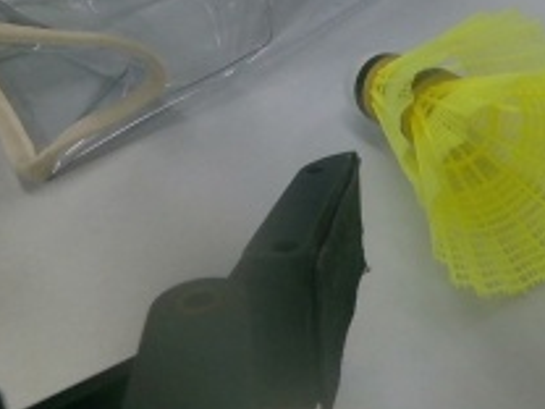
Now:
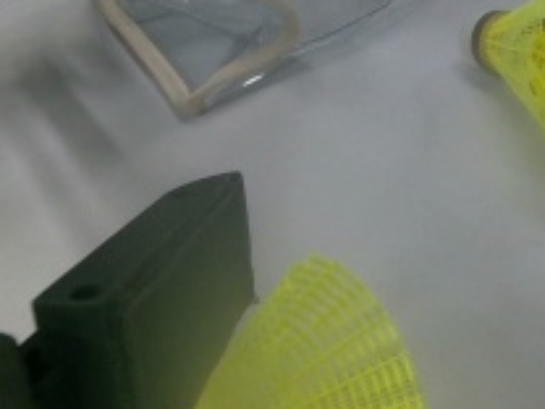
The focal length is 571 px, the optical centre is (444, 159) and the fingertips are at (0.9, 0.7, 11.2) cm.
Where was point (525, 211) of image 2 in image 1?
[409, 308]
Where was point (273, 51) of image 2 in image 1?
[136, 102]
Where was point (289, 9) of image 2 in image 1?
[149, 54]
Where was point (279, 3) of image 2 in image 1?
[135, 50]
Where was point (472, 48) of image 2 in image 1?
[357, 99]
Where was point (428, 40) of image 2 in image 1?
[318, 82]
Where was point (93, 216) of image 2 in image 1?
out of view
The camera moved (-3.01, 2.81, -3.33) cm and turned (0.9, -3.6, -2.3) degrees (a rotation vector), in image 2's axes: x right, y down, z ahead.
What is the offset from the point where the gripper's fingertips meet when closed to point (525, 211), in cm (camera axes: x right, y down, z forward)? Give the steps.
Same point in image 1: (409, 308)
Lens distortion: small
Without the rotation = (409, 308) rotated by (-0.9, 3.6, 2.3) degrees = (439, 316)
Parallax in y = 316 − 211 = 105 px
Pixels from centre = 316 − 159 = 157 px
Depth = (focal length × move down − pixels from centre × move ahead) ÷ parallax = (571 × 2.81 − 157 × (-3.33)) ÷ 105 = (1604.51 − (-522.81)) ÷ 105 = 2127.32 ÷ 105 = 20.3 cm
Right of the camera = (x − centre x) × depth ÷ focal length = (525 − 444) × 20.3 ÷ 571 = 2.9 cm
Down from the camera = (y − centre y) × depth ÷ focal length = (211 − 159) × 20.3 ÷ 571 = 1.8 cm
Offset = (right, down, depth) − fingertips = (2.9, 1.8, 20.3) − (0.9, 0.7, 11.2) = (2.0, 1.1, 9.1) cm
Is that point where the fingertips would close? no
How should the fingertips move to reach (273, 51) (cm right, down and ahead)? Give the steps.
Same point in image 1: (136, 102)
Lens distortion: small
Without the rotation = (136, 102) rotated by (-0.9, 3.6, 2.3) degrees = (184, 101)
Parallax in x = 184 − 273 = -89 px
Pixels from centre = 184 − 444 = -260 px
Depth = (focal length × move right − pixels from centre × move ahead) ÷ parallax = (571 × (-3.01) − (-260) × (-3.33)) ÷ (-89) = (-1718.71 − 865.8) ÷ (-89) = -2584.51 ÷ (-89) = 29.0 cm
Right of the camera = (x − centre x) × depth ÷ focal length = (273 − 444) × 29.0 ÷ 571 = -8.7 cm
Down from the camera = (y − centre y) × depth ÷ focal length = (51 − 159) × 29.0 ÷ 571 = -5.5 cm
Offset = (right, down, depth) − fingertips = (-8.7, -5.5, 29.0) − (0.9, 0.7, 11.2) = (-9.6, -6.2, 17.8) cm
Is that point where the fingertips would close? no
